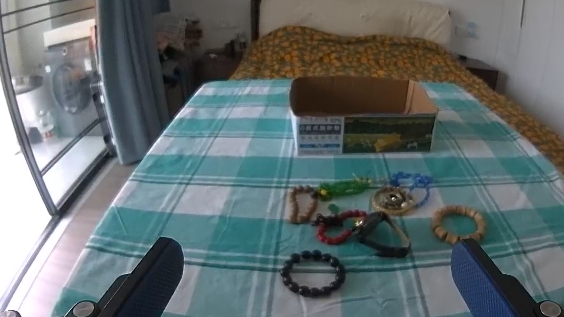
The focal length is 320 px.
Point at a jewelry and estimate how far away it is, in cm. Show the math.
Position in the image: (317, 255)
Edge pixels: (280, 273), (345, 273)
Span in the image = 345 - 280 = 65 px
True span: about 7.7 cm
Depth = focal length * true span / span in the image = 320 * 7.7 / 65 = 37.9 cm
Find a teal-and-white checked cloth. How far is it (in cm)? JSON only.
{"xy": [211, 186], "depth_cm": 51.1}
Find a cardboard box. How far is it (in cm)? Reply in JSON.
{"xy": [332, 104], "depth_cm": 76.8}
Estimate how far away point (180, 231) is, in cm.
41.2
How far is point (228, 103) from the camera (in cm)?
83.5
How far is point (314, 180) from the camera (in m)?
0.538
